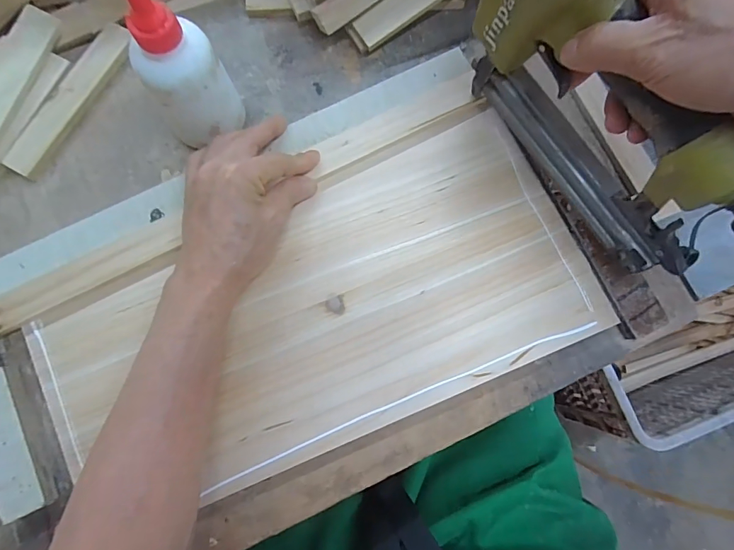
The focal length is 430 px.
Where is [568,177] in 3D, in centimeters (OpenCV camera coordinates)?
(15.6, -7.6, 32.9)

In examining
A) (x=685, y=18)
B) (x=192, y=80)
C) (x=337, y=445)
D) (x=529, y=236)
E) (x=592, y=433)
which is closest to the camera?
(x=685, y=18)

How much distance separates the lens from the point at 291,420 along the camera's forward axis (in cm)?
32.7

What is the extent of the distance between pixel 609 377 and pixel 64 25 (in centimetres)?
84.9

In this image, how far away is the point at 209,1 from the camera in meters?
0.406

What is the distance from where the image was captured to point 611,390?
0.715m

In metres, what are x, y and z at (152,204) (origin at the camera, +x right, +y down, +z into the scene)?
(-0.174, -0.057, 0.350)

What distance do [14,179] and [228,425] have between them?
0.898 feet

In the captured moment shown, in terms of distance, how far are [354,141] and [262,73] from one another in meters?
0.114

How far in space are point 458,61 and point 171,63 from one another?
0.238 metres

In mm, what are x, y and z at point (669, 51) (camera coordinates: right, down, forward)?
(145, -107, 202)

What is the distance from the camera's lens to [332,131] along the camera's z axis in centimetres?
36.9

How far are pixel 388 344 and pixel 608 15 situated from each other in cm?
25.5

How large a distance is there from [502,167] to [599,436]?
0.894 metres

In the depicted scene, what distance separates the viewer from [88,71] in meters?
0.378

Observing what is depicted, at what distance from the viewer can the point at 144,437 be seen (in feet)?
0.795

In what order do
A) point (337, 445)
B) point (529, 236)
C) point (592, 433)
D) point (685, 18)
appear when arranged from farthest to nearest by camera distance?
point (592, 433) → point (529, 236) → point (337, 445) → point (685, 18)

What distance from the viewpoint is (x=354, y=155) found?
36.7 centimetres

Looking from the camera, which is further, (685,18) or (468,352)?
(468,352)

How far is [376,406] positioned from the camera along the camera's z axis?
33.4 centimetres

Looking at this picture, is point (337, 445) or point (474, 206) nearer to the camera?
point (337, 445)

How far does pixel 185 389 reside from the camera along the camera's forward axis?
262 millimetres

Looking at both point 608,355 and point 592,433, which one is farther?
point 592,433
